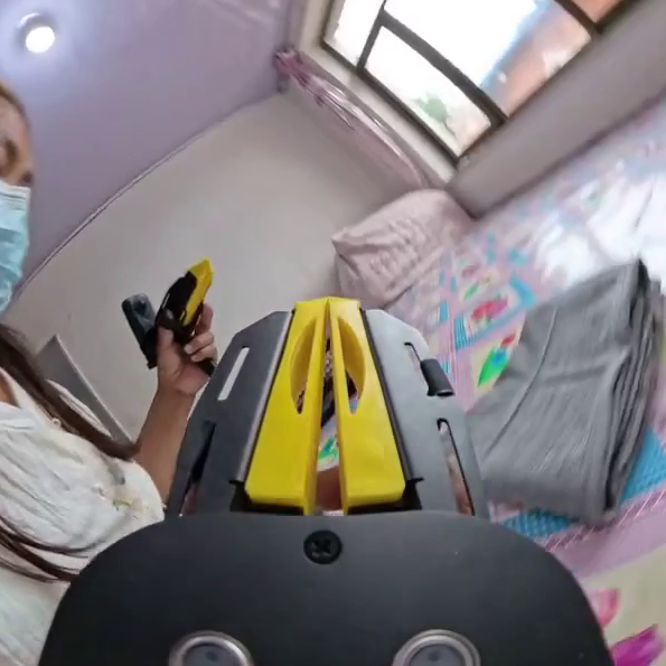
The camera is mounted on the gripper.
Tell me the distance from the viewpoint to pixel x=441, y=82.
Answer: Roughly 4.8 feet
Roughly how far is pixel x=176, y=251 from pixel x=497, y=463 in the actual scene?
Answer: Roughly 7.3 feet
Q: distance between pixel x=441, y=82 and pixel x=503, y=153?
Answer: Roughly 1.9 feet
